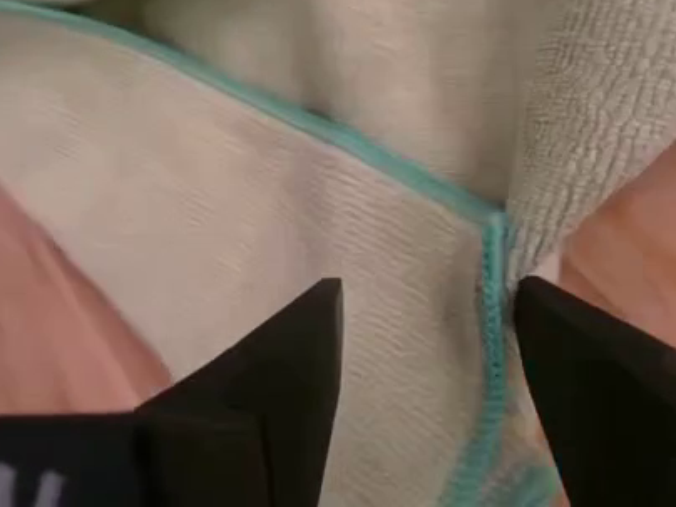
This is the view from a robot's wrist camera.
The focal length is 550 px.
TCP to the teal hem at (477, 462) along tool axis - 0.016 m
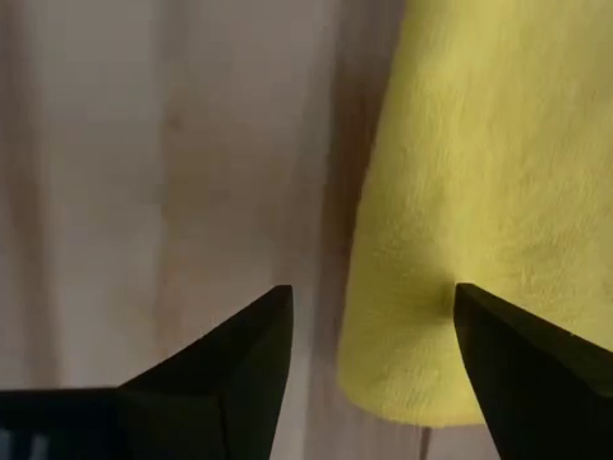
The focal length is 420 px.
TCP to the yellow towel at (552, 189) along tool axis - 0.019 m
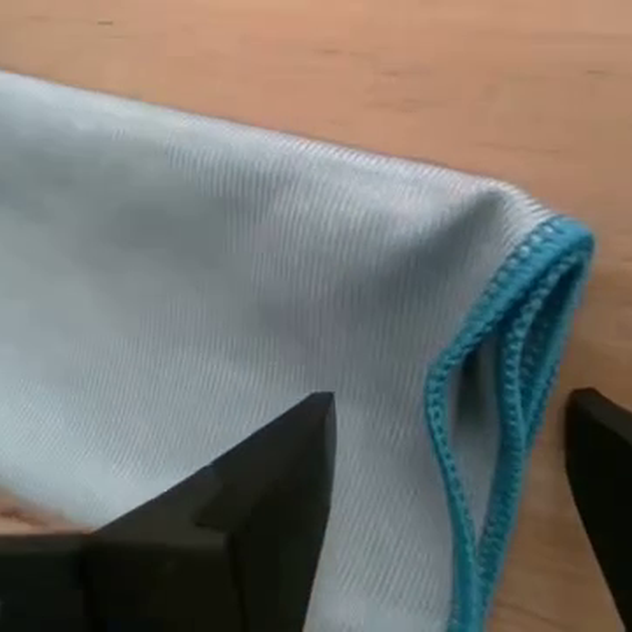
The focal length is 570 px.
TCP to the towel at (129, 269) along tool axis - 0.031 m
